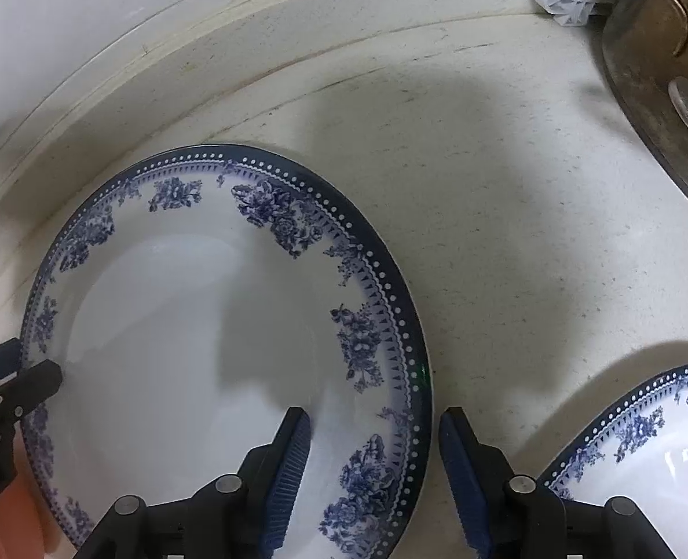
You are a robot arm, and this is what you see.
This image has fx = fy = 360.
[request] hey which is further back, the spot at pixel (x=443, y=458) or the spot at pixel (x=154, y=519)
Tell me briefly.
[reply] The spot at pixel (x=443, y=458) sits farther back.
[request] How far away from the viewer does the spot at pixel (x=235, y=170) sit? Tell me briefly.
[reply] Around 5.4 in.
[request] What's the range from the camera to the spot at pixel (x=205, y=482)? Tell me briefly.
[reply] Looks like 4.7 in.
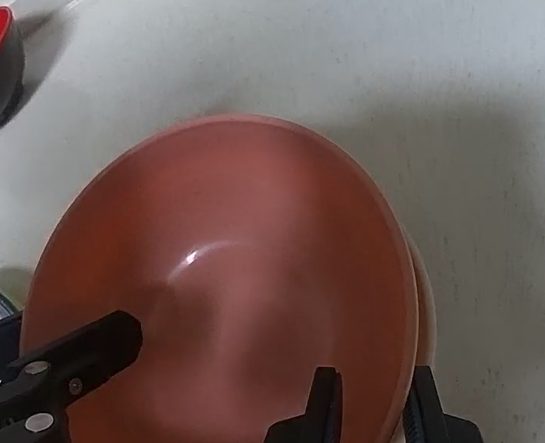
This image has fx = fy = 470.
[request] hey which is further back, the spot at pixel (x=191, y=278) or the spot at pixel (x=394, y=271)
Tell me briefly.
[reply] The spot at pixel (x=191, y=278) sits farther back.
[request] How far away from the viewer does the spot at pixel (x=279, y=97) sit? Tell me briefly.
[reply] Around 9.9 in.
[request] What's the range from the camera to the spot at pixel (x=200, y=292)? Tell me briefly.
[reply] Looks like 6.4 in.
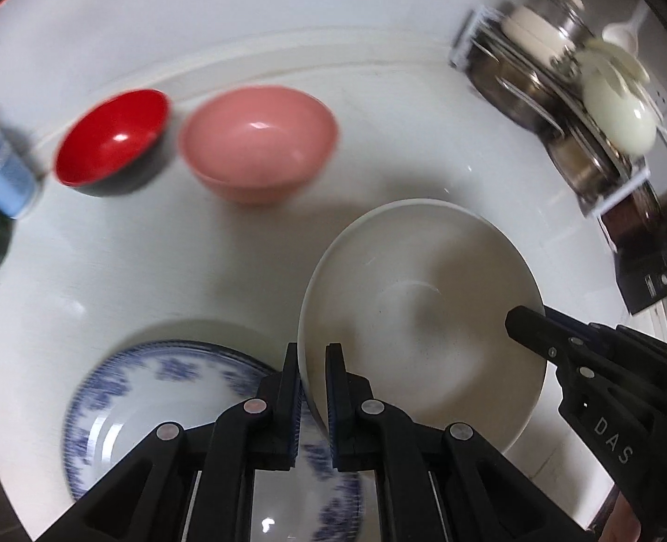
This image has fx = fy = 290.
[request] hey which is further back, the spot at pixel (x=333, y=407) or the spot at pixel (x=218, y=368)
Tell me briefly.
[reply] The spot at pixel (x=218, y=368) sits farther back.
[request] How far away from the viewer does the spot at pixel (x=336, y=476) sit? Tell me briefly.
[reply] Around 5.7 in.
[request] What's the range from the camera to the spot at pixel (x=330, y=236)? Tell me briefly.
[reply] Looks like 9.1 in.
